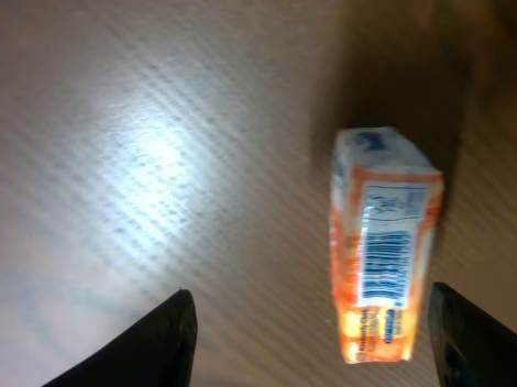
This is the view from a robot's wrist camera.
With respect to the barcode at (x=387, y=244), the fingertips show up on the left side of the frame.
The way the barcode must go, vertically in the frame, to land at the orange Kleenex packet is up.
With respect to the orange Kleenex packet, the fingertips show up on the left side of the frame.
